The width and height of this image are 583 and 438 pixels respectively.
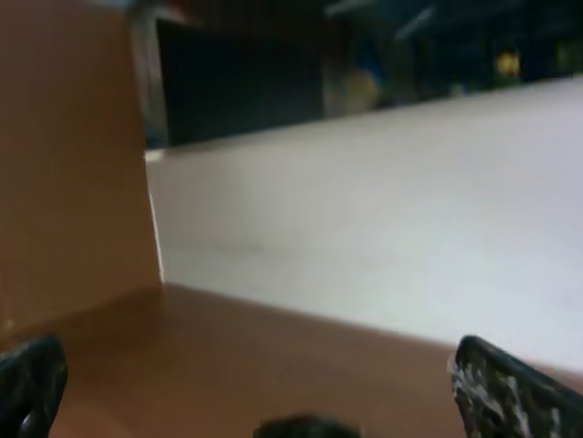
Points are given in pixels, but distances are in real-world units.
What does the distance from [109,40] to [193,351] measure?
2.712ft

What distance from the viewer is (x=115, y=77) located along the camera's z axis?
101.8 centimetres

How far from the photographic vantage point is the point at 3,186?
816mm

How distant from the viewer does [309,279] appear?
0.83 meters

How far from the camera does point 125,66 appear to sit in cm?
104.0

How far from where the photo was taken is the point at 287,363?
2.098 ft

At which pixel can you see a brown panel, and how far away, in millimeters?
[7, 183], 822 millimeters

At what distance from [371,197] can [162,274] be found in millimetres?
727

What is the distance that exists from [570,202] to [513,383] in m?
0.57

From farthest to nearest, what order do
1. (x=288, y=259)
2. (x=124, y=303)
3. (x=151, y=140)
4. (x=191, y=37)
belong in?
(x=191, y=37)
(x=151, y=140)
(x=124, y=303)
(x=288, y=259)

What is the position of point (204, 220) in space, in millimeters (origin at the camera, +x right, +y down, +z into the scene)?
(-227, 5, 1012)

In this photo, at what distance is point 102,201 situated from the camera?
100.0 centimetres

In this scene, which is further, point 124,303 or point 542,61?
point 542,61

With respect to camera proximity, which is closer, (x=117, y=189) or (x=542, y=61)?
(x=117, y=189)

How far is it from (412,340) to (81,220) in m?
0.81

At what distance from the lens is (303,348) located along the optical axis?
682 millimetres

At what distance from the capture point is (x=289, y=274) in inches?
34.06

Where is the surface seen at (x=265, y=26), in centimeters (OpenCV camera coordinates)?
(-11.5, -83.7, 169.9)
